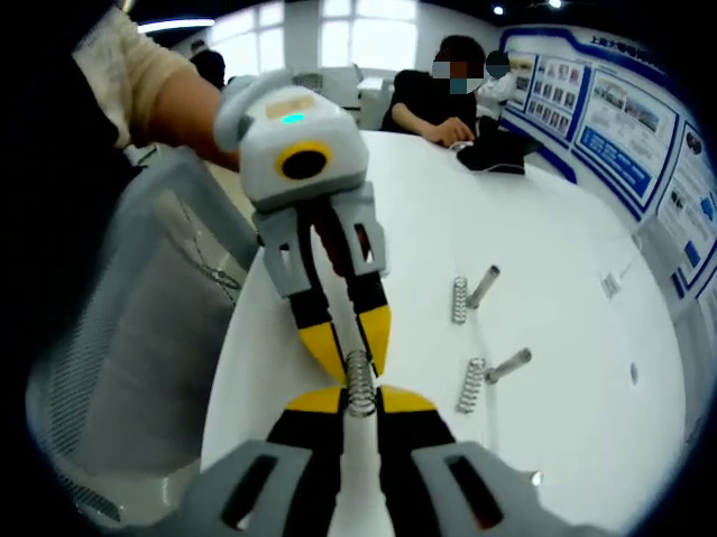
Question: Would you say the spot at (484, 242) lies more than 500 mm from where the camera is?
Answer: No

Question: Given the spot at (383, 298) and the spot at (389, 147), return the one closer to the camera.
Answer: Comparing the spot at (383, 298) with the spot at (389, 147), the nearer to the camera is the spot at (383, 298).

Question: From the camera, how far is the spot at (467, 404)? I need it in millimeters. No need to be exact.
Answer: The spot at (467, 404) appears at a camera distance of 165 mm.

